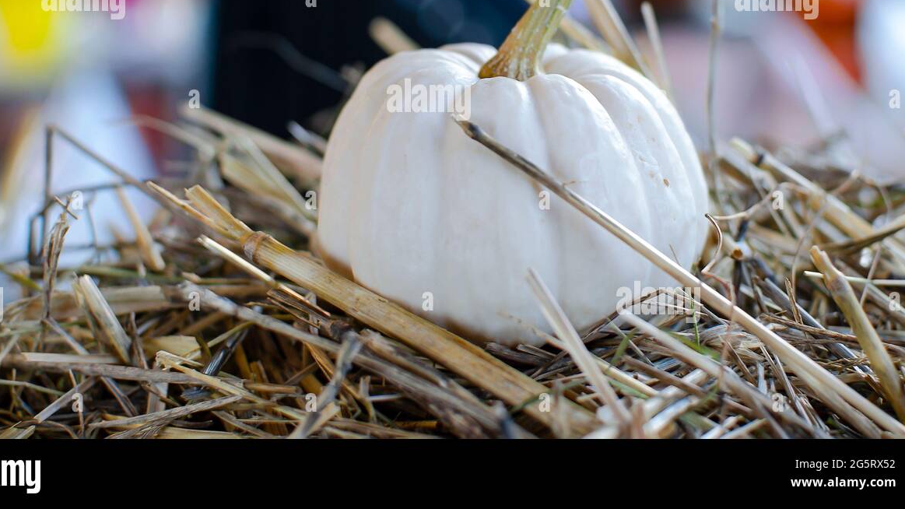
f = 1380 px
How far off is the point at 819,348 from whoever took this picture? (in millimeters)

314 millimeters

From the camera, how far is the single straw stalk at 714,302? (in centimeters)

30.1 centimeters

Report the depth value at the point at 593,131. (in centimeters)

31.3 centimeters

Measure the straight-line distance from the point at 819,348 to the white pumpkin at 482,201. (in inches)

3.3 inches

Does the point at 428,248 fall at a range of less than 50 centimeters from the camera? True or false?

true

